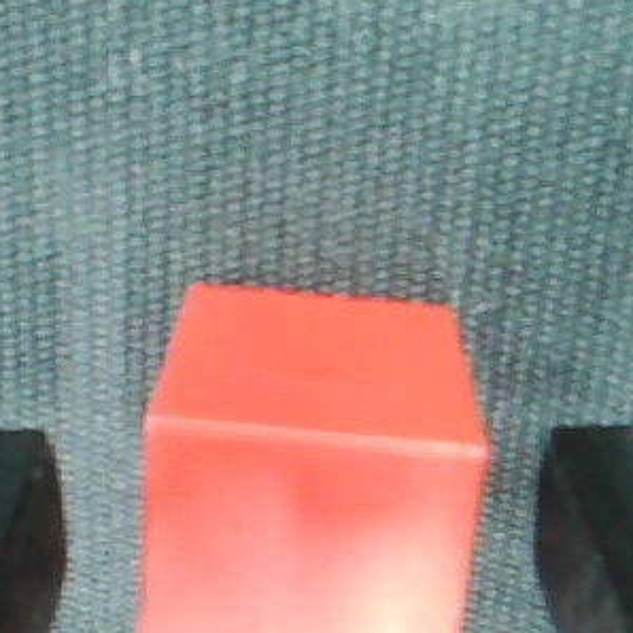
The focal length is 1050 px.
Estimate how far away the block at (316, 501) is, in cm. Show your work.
Real span: about 3.3 cm
Opposite edges: (143, 486), (479, 516)
Apparent span = sqrt((479 - 143)^2 + (516 - 486)^2) = 337 px
Distance = focal length * real span / apparent span = 1050 * 3.3 / 337 = 10.3 cm
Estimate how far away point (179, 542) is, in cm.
10.5
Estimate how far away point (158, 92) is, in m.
0.120
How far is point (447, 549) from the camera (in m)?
0.103
